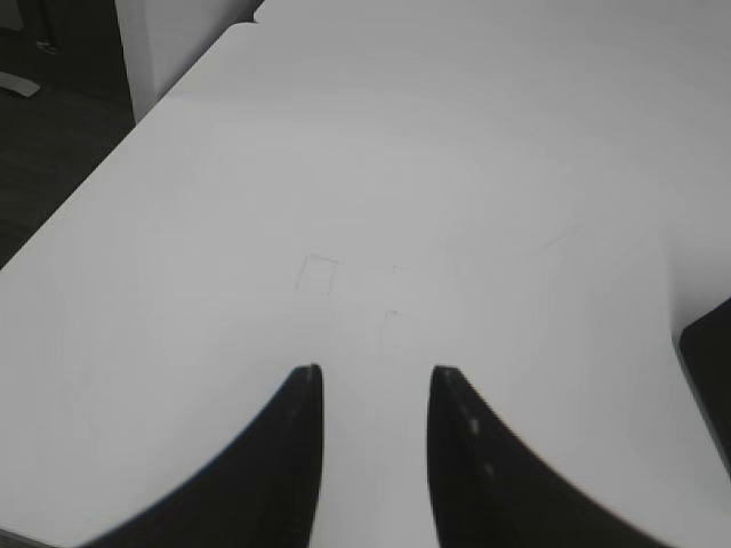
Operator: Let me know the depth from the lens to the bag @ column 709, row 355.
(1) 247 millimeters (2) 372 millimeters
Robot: 2
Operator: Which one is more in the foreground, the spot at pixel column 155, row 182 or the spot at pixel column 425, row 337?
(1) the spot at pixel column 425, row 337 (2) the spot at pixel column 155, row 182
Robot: 1
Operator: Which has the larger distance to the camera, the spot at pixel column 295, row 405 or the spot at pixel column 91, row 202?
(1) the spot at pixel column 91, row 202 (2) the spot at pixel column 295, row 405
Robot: 1
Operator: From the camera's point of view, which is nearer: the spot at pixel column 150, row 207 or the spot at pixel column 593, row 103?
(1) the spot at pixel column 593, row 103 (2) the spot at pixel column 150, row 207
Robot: 2
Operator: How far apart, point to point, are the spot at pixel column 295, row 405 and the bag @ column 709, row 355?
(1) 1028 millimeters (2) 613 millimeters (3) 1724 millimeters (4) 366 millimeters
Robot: 4
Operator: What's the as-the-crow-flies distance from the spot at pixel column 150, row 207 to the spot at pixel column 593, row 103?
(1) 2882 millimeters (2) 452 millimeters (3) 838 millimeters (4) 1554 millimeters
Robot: 2
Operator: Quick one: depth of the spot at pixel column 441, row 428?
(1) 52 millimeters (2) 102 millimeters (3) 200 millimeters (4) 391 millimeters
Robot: 2
